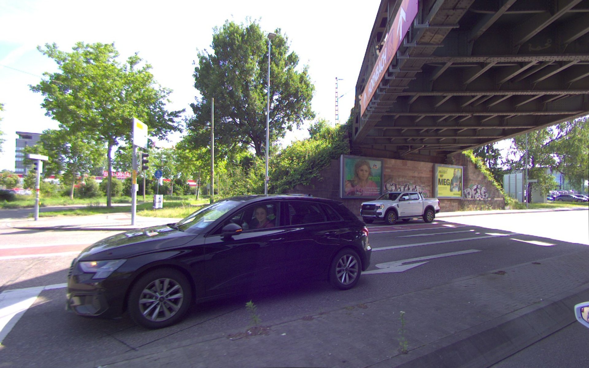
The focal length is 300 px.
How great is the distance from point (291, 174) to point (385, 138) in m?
8.36

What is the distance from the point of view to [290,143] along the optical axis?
25.6 metres

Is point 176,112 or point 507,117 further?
point 176,112

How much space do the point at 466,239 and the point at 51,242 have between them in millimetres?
12431

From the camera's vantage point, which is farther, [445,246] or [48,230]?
[48,230]

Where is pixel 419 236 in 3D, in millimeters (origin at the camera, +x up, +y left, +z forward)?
(-1628, -4129, 10122)

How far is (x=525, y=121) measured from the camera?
1645 centimetres

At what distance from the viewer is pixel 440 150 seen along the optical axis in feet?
93.1

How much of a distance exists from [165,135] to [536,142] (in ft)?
160

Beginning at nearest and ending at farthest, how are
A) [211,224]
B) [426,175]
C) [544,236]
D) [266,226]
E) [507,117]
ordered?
[211,224]
[266,226]
[544,236]
[507,117]
[426,175]

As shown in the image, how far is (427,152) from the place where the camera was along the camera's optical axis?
27.5 meters

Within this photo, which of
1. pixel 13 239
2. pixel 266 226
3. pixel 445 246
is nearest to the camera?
pixel 266 226

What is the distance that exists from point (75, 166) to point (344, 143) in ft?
144

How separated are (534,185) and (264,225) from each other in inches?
2336

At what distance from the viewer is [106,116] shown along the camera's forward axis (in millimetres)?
20351

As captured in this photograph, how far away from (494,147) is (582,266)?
4927 cm

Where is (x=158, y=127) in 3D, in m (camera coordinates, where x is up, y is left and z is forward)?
(4.72, 11.51, 25.11)

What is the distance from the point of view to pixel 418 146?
25.3 metres

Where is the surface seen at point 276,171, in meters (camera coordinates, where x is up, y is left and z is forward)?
(1.04, 1.43, 21.55)

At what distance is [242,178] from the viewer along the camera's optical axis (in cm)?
2301

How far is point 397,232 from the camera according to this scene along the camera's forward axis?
1149cm

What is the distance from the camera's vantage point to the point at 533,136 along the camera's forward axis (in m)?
44.7

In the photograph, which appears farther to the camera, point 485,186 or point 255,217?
point 485,186
